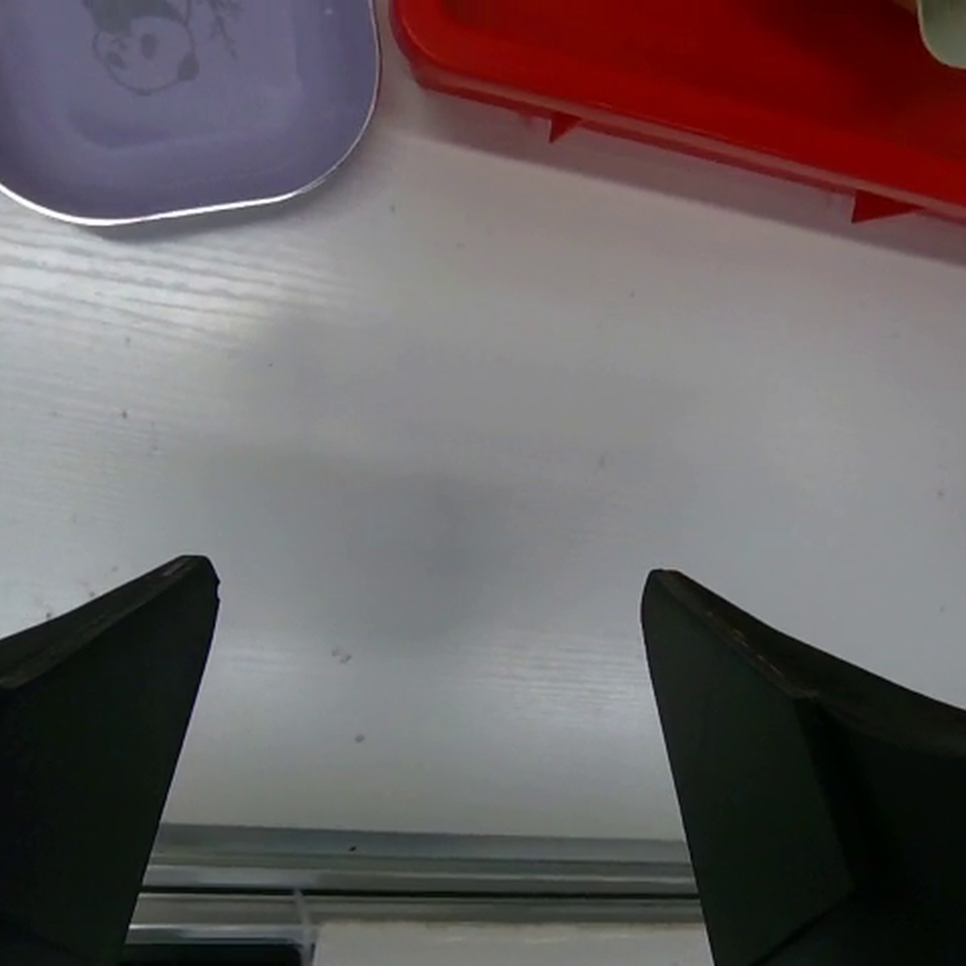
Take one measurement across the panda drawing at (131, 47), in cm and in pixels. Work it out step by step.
Real size ≈ 3.5 cm
Endpoints: (93, 47), (194, 47)
Size in the image = 194 - 93 = 101 px
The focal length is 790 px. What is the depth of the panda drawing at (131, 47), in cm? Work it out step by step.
Depth = focal length × real size / size in the image = 790 × 3.5 / 101 = 27.4 cm
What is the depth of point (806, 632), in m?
0.391
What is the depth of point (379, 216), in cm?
31.0
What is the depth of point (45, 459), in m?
0.299
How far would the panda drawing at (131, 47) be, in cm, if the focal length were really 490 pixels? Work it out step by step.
Depth = focal length × real size / size in the image = 490 × 3.5 / 101 = 17.0 cm
